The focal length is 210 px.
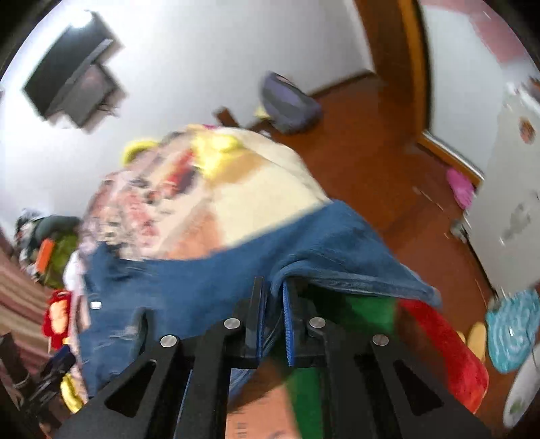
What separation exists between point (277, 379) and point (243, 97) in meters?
1.638

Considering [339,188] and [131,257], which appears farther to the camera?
[339,188]

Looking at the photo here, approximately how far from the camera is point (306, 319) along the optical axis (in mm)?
82

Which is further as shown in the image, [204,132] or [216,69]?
[216,69]

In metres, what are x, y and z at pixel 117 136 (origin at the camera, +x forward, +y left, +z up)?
(1.092, 1.131, 0.668)

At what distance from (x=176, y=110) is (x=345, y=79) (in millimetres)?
1492

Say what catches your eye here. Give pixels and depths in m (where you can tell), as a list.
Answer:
- wooden floor (378, 162): 0.931 m
- red cushion (449, 351)

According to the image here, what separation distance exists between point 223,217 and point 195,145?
31.4 cm

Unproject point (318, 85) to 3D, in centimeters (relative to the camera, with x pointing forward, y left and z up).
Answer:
(145.8, -39.8, 122.4)

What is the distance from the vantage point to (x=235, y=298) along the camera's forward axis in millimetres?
190

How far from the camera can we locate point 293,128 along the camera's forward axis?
49.49 inches

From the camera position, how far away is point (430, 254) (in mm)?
619

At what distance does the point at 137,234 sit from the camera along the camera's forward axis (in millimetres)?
377

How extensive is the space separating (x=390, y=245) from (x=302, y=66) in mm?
1493

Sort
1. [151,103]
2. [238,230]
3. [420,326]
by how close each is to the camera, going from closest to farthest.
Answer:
1. [420,326]
2. [238,230]
3. [151,103]

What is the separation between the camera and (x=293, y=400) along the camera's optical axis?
0.438ft

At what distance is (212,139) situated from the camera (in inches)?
18.81

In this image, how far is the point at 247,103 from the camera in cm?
137.5
